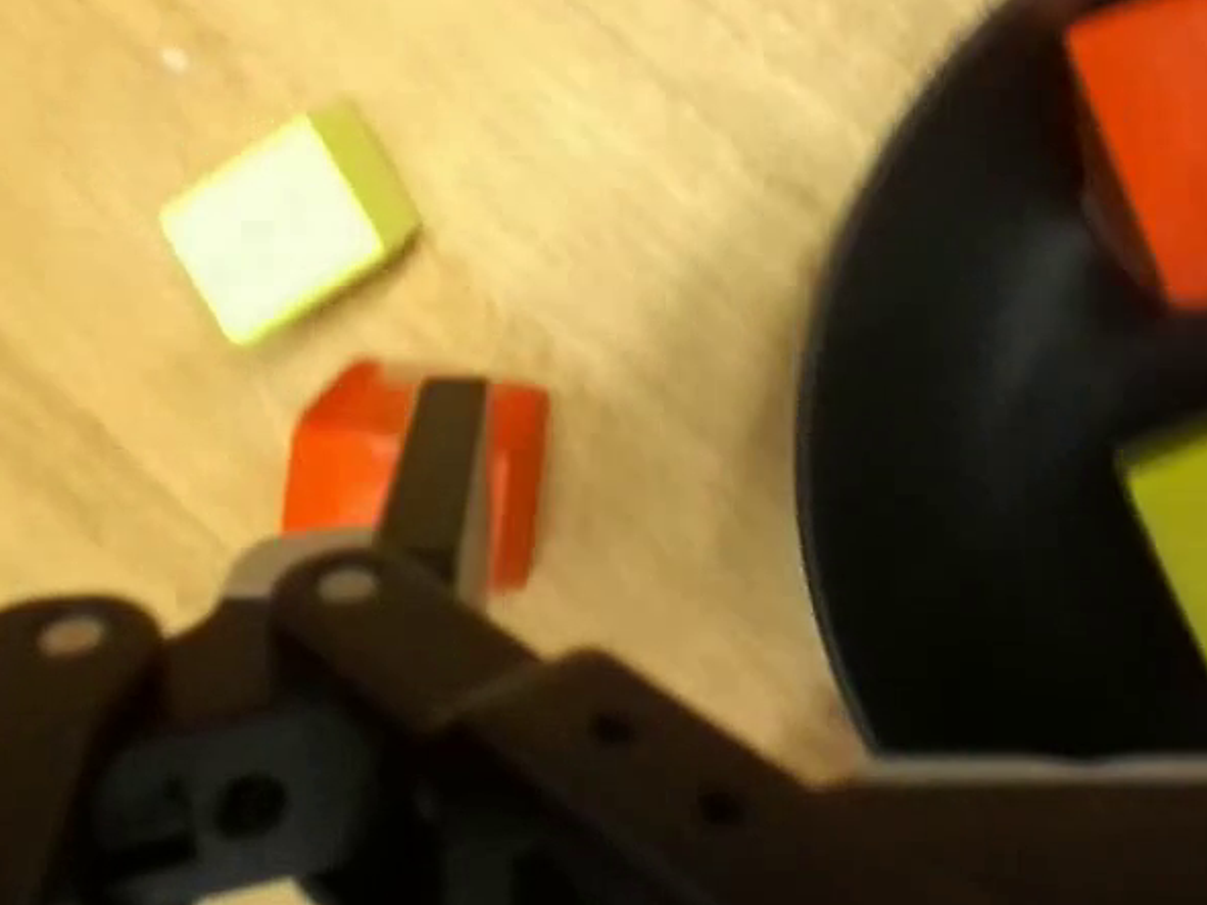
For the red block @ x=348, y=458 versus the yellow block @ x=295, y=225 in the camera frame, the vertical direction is down.
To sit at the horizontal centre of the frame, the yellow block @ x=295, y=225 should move right.
